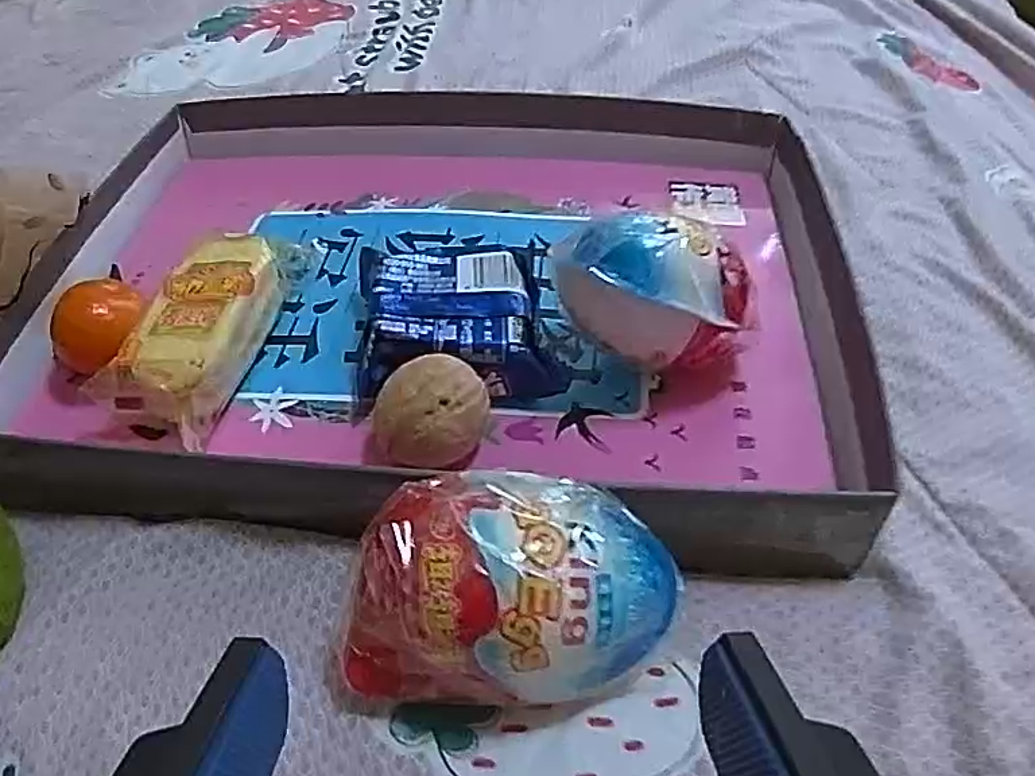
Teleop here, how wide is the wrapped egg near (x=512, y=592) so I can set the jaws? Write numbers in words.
Five centimetres.
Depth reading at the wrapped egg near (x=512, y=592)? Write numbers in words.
Seventeen centimetres.
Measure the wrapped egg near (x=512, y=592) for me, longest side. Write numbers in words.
Seven centimetres.
